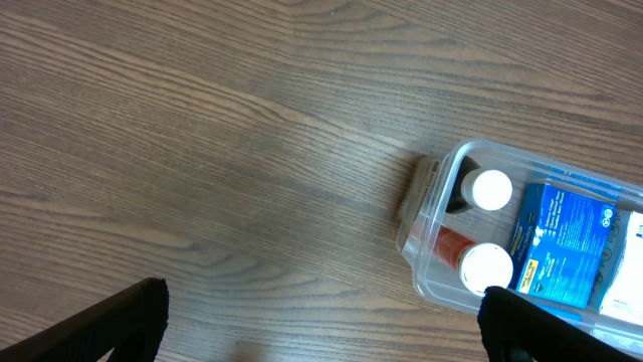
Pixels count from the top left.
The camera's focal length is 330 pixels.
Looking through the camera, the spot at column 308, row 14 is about 32.7 cm away.
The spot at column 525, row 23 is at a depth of 34.5 cm.
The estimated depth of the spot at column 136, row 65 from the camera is 31.8 cm.
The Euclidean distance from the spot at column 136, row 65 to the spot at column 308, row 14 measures 17.8 cm.
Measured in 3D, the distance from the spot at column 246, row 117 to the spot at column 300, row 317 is 21.7 cm.
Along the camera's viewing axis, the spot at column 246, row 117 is 32.9 cm out.
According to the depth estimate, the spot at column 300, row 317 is 34.8 cm from the camera.
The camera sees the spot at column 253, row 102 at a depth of 32.9 cm.
